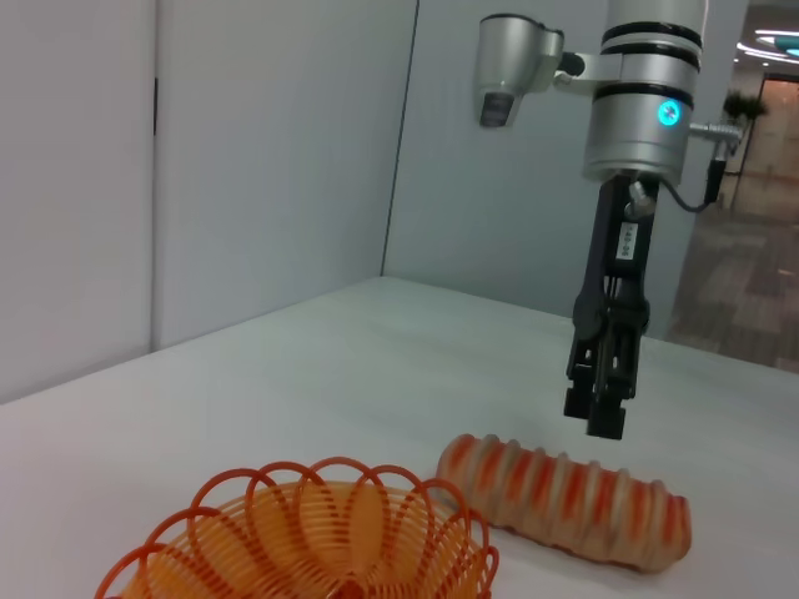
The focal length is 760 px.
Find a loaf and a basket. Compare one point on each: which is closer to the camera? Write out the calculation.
Loaf: at (592, 512), depth ≈ 38.6 cm
Basket: at (308, 537), depth ≈ 33.7 cm
Compare the depths: 33.7 < 38.6
Closer: basket
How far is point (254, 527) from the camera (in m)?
0.329
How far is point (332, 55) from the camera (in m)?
0.727
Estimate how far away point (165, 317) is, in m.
0.608
